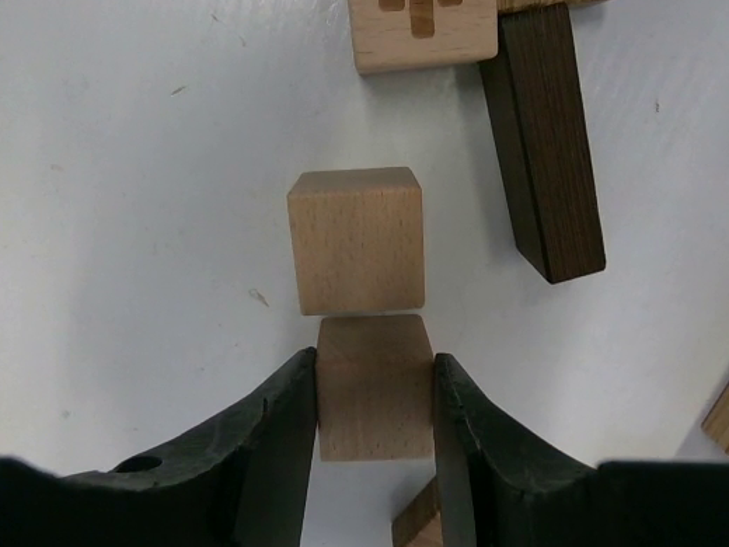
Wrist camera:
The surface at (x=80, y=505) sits 0.044 m from the camera.
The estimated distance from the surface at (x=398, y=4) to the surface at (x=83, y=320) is 0.123 m.
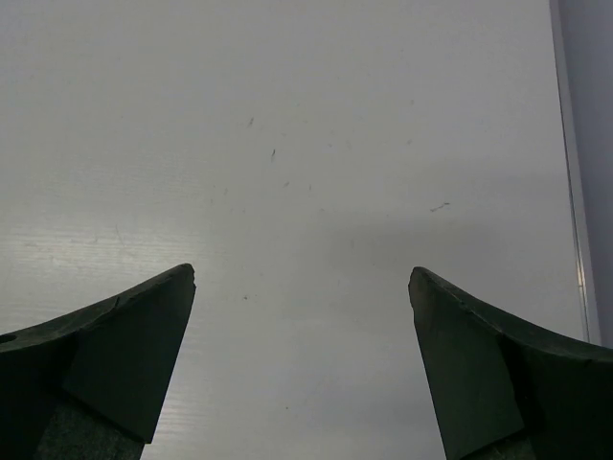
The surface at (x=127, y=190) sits 0.310 m from the camera.
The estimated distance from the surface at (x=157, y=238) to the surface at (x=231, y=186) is 0.072 m.
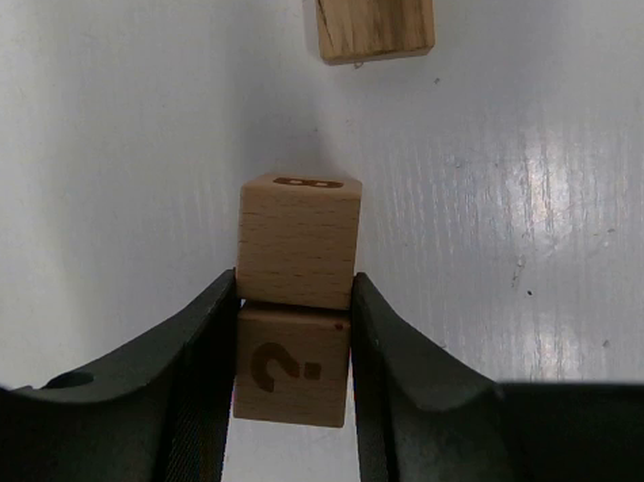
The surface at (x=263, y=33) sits 0.149 m from the camera.
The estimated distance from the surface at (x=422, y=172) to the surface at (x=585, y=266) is 0.055 m.
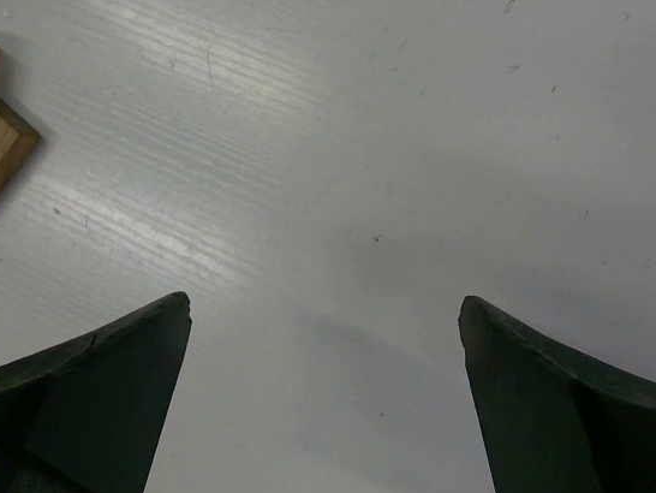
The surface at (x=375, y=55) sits 0.216 m from the camera.
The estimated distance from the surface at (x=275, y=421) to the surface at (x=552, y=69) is 0.215 m.
